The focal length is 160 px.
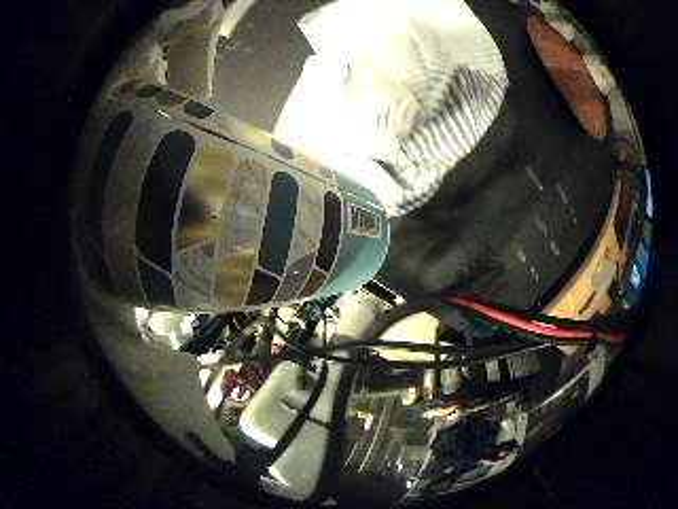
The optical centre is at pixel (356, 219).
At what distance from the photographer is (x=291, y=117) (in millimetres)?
238

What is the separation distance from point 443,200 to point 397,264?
0.14m

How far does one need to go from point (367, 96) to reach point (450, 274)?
12.13 inches

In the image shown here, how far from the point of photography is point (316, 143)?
0.24 m

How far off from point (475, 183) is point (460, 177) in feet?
0.08

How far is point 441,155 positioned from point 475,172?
2.97 inches

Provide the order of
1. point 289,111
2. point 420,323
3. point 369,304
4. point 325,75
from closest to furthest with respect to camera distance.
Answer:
point 325,75 < point 289,111 < point 369,304 < point 420,323

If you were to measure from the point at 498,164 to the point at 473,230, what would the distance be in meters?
0.11

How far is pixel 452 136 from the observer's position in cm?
15.9

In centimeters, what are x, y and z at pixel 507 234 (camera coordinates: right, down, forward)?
(24.1, 3.2, 20.4)

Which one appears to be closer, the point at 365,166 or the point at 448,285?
the point at 365,166

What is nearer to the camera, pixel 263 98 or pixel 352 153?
pixel 352 153

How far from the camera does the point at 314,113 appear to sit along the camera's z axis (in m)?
0.22

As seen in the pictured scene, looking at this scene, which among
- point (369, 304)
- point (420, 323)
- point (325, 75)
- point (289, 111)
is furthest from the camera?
point (420, 323)

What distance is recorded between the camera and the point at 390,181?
20.0cm

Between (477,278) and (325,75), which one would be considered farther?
(477,278)

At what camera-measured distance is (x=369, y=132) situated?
19.1 cm

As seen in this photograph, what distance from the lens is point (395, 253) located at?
0.901 ft

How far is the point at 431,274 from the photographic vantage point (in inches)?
10.47

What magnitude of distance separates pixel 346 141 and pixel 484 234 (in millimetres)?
259

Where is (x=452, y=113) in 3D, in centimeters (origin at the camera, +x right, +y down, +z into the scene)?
(9.5, -10.7, 13.6)

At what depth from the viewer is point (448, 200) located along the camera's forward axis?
0.22 meters

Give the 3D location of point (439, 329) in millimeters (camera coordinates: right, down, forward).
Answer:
(618, 911, 1014)
